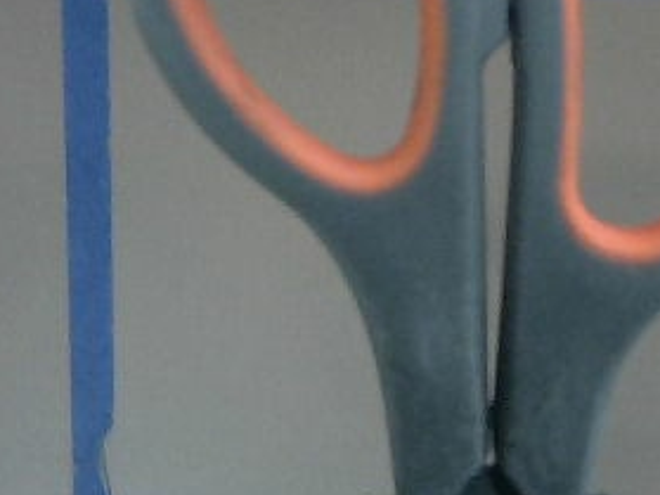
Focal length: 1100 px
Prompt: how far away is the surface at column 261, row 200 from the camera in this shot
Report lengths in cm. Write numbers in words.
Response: twenty-five centimetres

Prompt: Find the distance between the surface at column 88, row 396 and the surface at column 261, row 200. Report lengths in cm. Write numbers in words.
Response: six centimetres

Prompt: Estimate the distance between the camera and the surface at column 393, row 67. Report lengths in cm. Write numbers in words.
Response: twenty-four centimetres

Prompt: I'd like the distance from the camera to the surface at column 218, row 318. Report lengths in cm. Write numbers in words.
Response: twenty-five centimetres

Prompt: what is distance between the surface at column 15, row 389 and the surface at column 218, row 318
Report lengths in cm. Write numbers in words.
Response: five centimetres

